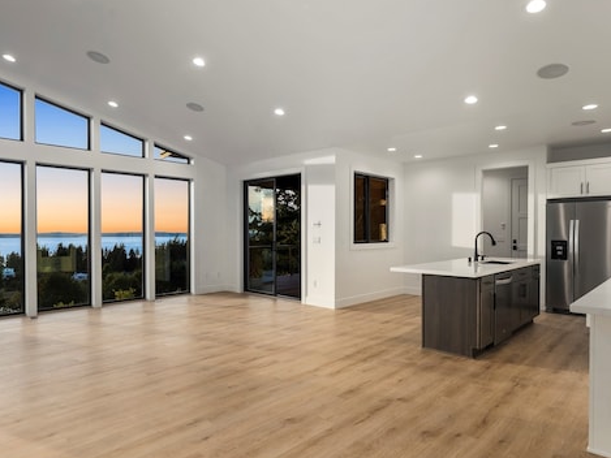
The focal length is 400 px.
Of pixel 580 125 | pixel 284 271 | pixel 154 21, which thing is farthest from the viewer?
pixel 284 271

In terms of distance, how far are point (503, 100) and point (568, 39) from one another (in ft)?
3.88

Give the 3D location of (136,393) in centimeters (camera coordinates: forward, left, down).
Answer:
(321, 137, 133)

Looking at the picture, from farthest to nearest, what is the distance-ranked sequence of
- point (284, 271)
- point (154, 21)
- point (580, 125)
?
point (284, 271) → point (580, 125) → point (154, 21)

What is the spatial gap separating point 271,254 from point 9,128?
4.76 metres

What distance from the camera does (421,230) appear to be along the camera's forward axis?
26.6ft

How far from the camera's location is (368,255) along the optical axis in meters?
7.34

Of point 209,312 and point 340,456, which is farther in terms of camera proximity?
point 209,312

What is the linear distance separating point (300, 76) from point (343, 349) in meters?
3.11

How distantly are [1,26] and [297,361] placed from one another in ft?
16.4

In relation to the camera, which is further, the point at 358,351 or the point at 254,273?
the point at 254,273

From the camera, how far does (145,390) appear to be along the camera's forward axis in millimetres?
3265

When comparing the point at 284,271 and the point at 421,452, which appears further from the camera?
the point at 284,271

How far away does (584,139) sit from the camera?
6.31m

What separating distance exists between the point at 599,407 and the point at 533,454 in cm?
48

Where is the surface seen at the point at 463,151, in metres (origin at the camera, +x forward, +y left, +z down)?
(7.05, -2.71, -1.34)

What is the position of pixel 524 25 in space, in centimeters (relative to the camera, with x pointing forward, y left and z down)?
(340, -181, -169)

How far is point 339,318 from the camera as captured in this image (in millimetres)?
5956

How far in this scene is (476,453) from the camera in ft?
7.91

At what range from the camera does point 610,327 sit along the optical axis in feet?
7.86

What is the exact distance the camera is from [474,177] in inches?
292

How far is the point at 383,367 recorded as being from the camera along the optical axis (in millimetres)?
3856

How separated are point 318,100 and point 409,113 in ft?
3.90
